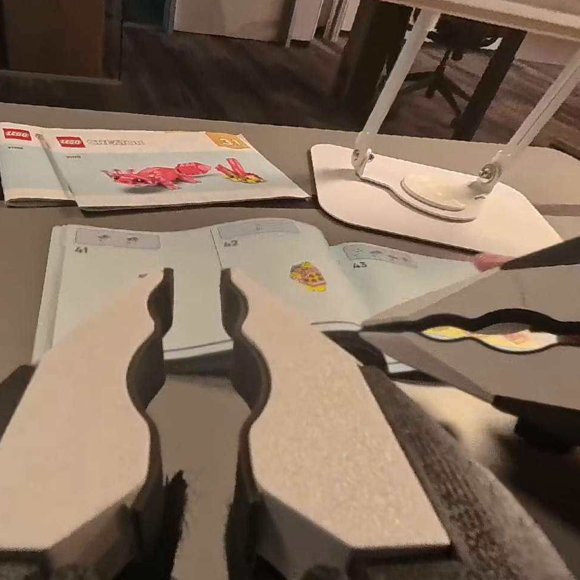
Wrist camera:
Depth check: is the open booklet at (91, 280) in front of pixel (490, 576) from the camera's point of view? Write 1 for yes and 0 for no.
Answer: 0
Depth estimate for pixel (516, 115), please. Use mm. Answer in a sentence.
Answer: The distance from the camera to pixel (516, 115) is 3662 millimeters.
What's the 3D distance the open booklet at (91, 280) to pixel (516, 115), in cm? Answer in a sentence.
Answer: From the open booklet at (91, 280) to pixel (516, 115) it is 390.5 centimeters.
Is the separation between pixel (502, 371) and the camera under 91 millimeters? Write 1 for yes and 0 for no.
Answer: 0
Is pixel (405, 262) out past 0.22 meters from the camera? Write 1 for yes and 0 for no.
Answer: 1
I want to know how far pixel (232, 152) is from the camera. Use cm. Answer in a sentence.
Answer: Seen from the camera, pixel (232, 152) lies at a depth of 45.8 centimeters.
